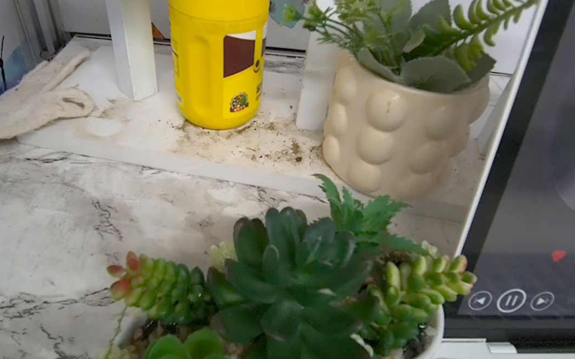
### What's the depth of point (x=327, y=157) in this frame?
~28.7 centimeters

### By what amount is point (x=321, y=156) deeper than point (x=574, y=98)?
~14.4 centimeters

### Determine whether point (x=328, y=285) is located at a distance greater than 7 centimeters from the camera. Yes or no?
yes

